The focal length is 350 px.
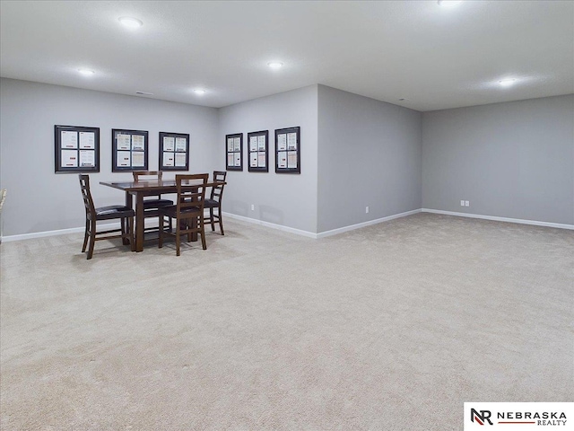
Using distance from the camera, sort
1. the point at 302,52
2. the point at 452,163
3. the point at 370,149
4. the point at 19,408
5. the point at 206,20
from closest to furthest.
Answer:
the point at 19,408 < the point at 206,20 < the point at 302,52 < the point at 370,149 < the point at 452,163

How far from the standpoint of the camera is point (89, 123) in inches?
226

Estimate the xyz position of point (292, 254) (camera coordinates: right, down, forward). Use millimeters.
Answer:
(76, 507, 4484)

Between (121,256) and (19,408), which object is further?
(121,256)

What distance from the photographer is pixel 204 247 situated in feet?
15.2

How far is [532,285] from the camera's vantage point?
3326mm

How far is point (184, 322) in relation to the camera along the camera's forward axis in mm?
2529

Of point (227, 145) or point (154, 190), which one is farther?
point (227, 145)

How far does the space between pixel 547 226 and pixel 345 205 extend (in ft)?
12.5

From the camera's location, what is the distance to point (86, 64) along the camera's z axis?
4312mm

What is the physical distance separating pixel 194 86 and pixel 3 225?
351 centimetres

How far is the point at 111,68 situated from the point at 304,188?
3.16 meters

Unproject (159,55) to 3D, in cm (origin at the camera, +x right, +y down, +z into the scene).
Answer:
(-146, -183, 396)

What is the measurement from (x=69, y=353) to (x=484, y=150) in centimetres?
766

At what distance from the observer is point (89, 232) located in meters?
4.41

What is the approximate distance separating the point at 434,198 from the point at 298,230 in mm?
4038

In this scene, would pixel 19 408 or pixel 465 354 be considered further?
pixel 465 354

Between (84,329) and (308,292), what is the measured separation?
70.1 inches

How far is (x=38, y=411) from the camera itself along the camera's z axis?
5.29 feet

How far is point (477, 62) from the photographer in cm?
416

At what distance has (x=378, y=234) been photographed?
5.70 metres

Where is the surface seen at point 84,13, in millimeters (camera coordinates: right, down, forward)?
(-1687, -1687, 2879)

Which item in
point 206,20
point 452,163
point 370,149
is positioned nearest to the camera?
point 206,20
